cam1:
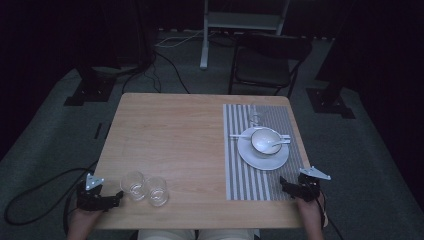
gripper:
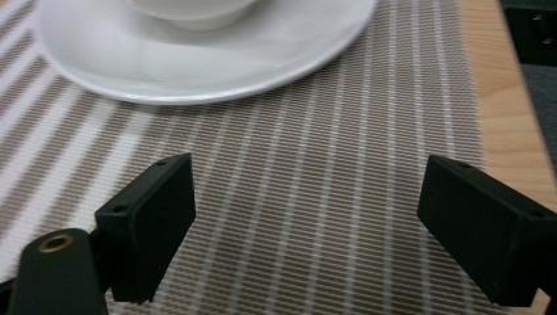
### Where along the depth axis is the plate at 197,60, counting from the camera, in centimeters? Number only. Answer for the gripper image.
15.9

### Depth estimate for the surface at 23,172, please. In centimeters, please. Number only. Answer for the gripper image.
12.9

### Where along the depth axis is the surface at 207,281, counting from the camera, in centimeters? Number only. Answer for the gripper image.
10.3

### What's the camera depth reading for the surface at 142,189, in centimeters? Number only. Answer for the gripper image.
7.0

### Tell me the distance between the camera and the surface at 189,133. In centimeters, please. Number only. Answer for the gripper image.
13.7

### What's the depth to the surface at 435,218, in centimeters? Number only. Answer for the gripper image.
8.6

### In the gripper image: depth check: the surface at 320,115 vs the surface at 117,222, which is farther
surface at 320,115

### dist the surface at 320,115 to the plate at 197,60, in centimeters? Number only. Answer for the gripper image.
7.5

